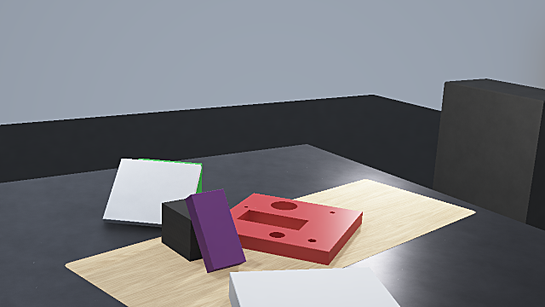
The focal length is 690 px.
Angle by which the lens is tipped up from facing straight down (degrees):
75
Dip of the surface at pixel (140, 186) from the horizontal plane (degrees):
39
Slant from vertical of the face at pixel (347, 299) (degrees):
90
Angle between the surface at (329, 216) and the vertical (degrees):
89
